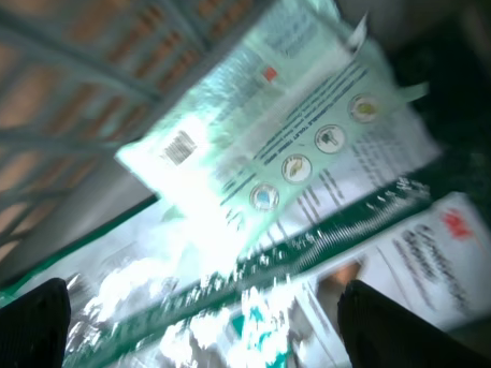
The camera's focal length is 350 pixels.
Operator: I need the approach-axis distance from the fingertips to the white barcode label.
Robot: ~95 millimetres
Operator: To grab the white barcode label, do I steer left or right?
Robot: left
